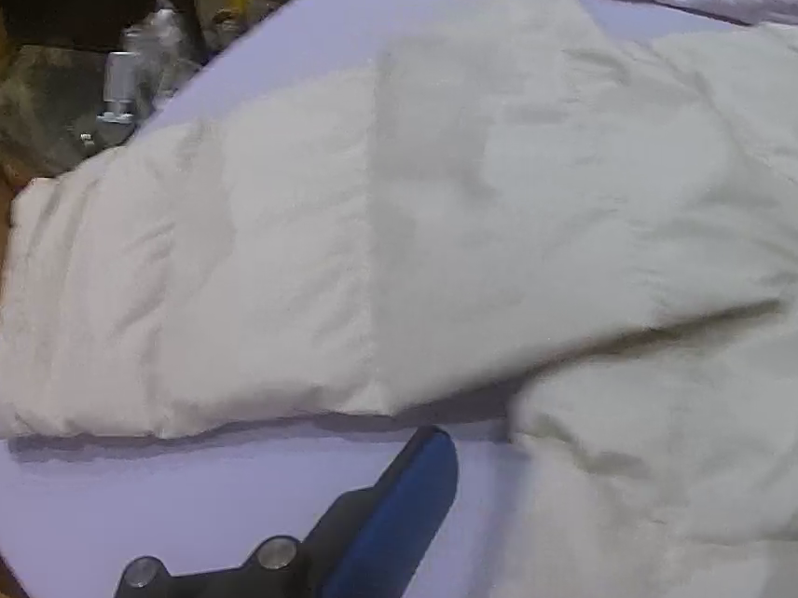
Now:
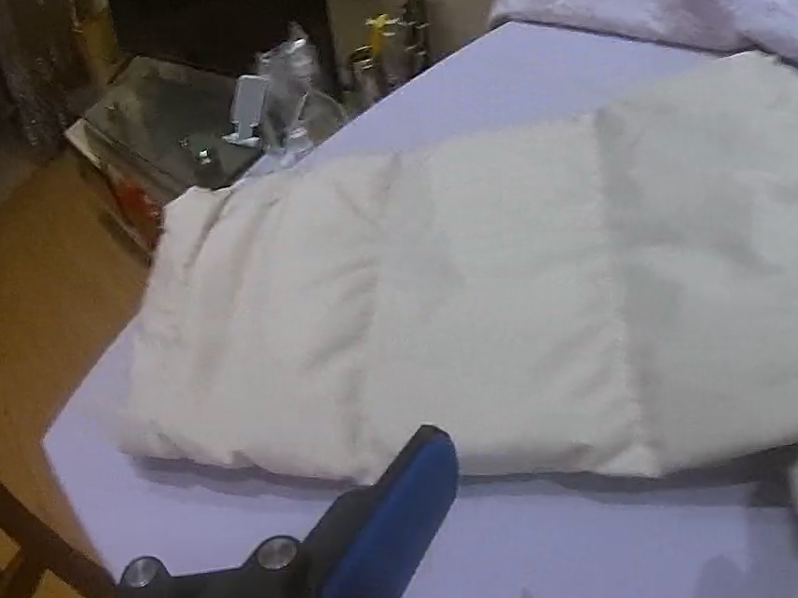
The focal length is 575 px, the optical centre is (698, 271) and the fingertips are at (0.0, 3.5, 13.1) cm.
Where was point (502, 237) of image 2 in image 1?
[274, 189]
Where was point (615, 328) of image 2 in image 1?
[362, 268]
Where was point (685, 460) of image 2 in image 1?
[410, 396]
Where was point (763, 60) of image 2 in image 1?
out of view
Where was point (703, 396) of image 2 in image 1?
[425, 330]
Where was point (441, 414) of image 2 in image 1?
[213, 365]
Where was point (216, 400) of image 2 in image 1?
[53, 376]
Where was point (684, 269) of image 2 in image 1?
[420, 203]
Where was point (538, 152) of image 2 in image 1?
[316, 102]
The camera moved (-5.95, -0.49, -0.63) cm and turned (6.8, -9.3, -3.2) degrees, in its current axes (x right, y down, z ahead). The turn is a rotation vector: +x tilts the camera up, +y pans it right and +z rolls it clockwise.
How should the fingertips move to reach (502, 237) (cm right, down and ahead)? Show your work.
Same point in image 1: (274, 189)
Lens distortion: too large to triangulate
Estimated depth ~ 22.0 cm
Right of the camera ~ -7.9 cm
Down from the camera ~ -1.4 cm
From the fingertips = (right, down, depth) - fingertips = (-7.9, -1.4, 22.0) - (0.0, 3.5, 13.1) = (-7.9, -4.9, 8.9) cm
If I closed now, would that point be between the fingertips? no
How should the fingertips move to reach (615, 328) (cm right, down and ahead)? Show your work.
Same point in image 1: (362, 268)
Lens distortion: too large to triangulate
Estimated depth ~ 19.9 cm
Right of the camera = (x - centre x) * depth / focal length = (615 - 698) * 19.9 / 575 = -2.9 cm
Down from the camera = (y - centre y) * depth / focal length = (328 - 271) * 19.9 / 575 = 2.0 cm
From the fingertips = (right, down, depth) - fingertips = (-2.9, 2.0, 19.9) - (0.0, 3.5, 13.1) = (-2.9, -1.5, 6.8) cm
If I closed now, would that point be between the fingertips? no
